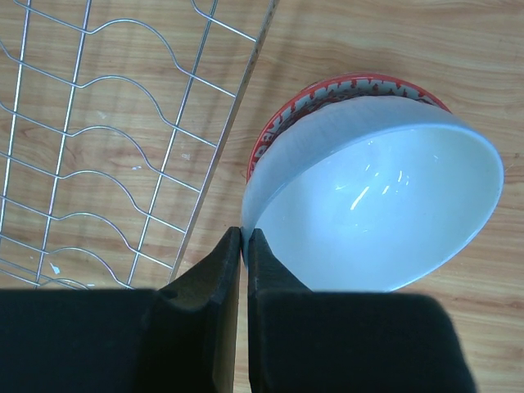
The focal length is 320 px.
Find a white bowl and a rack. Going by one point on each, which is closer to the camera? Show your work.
White bowl: at (377, 186), depth ≈ 18.1 cm
Rack: at (29, 273), depth ≈ 35.2 cm
Compare the depths: 18.1 < 35.2
Answer: white bowl
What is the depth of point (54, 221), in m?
0.327
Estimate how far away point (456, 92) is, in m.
0.250
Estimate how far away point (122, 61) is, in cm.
26.8
